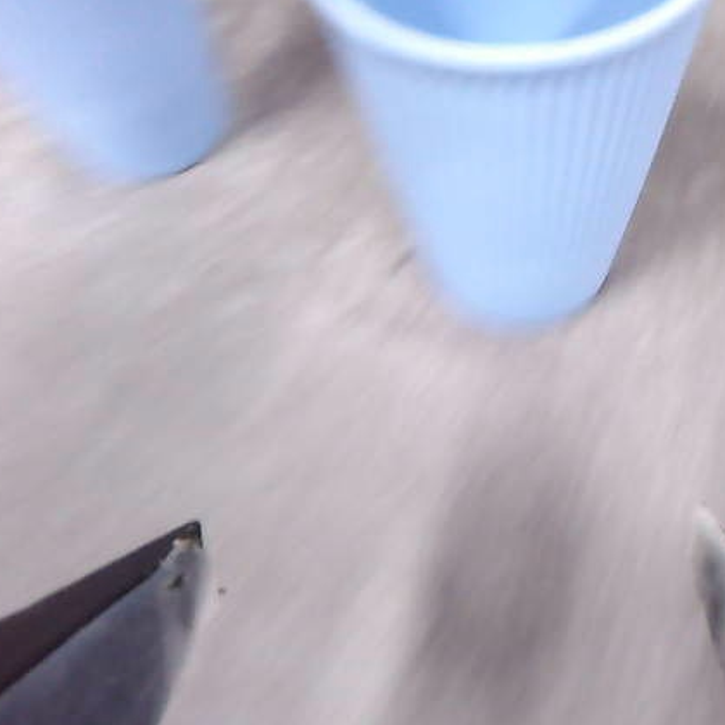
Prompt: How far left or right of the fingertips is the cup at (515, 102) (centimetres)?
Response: right: 1 cm

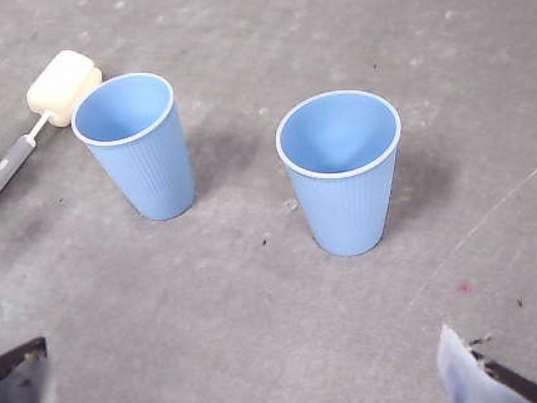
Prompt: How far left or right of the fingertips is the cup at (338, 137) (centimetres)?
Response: right: 6 cm

